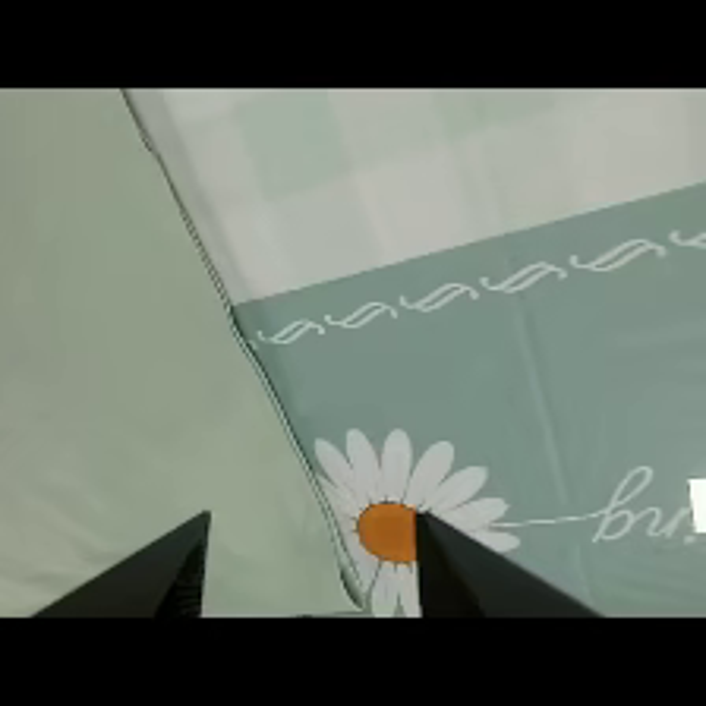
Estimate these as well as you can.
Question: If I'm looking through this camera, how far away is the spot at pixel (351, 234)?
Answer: around 12.2 in

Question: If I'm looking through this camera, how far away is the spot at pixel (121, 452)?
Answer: around 15.9 in

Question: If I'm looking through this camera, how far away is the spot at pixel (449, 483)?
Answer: around 13.8 in

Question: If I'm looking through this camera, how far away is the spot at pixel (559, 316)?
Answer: around 11.8 in

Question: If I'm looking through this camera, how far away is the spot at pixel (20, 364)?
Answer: around 15.6 in

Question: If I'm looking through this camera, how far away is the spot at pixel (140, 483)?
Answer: around 16.2 in

